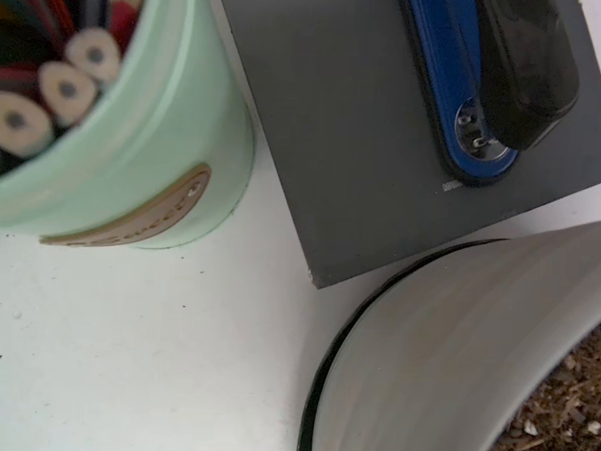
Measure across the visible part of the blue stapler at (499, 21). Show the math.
Actual span ≈ 6.1 cm
Opposite edges: (414, 44), (557, 7)
Span in the image = √((557 - 414)² + (44 - 7)²) = 148 px
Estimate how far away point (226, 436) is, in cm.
23.2
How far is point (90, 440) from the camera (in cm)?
22.4
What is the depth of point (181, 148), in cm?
12.0
